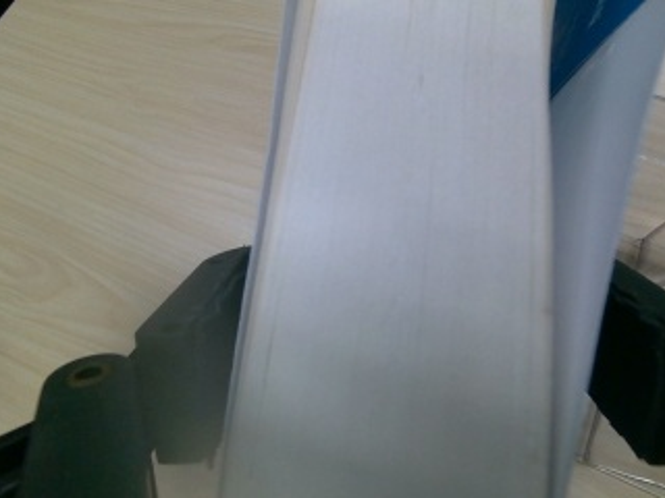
Say which is nearer to the lens: the spot at (237, 137) or the spot at (358, 121). The spot at (358, 121)
Find the distance between the spot at (40, 241) and the camera. Use metres. About 0.365 m
Between the spot at (495, 175) and the spot at (210, 44), how far is it? Use metres. About 0.390 m
What's the camera's distance to the spot at (495, 175)? Use metres. About 0.075 m
